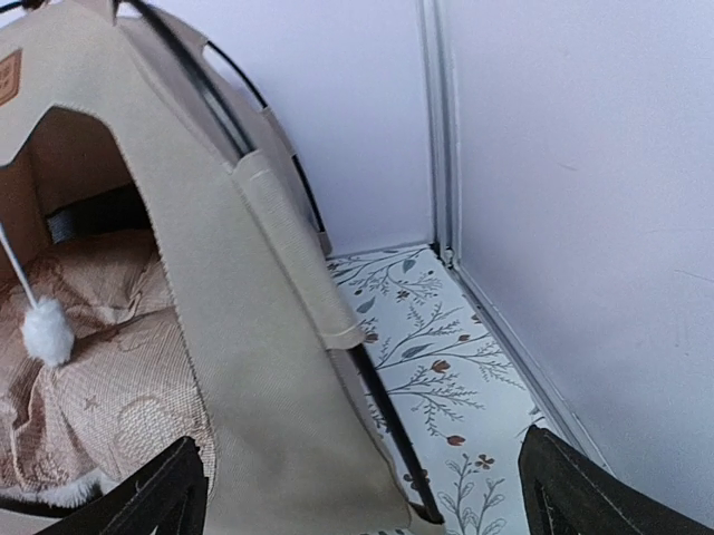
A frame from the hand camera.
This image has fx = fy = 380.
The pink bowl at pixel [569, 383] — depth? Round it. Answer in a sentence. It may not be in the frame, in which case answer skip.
skip
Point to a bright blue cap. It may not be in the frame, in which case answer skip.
skip
